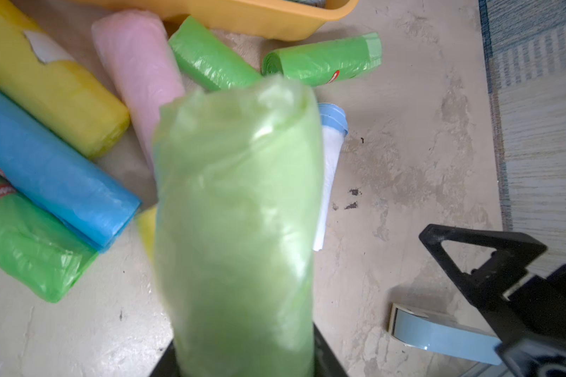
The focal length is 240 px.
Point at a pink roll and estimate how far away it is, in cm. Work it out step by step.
Pixel: (129, 35)
Edge pixels: (120, 95), (178, 69)
Apparent span = √((178 − 120)² + (95 − 69)²) = 64 px
True span ≈ 4.9 cm
Depth = focal length × true span ÷ apparent span = 240 × 4.9 ÷ 64 = 18.4 cm
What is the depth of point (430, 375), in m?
0.350
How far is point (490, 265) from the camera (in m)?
0.195
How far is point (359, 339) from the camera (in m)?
0.304
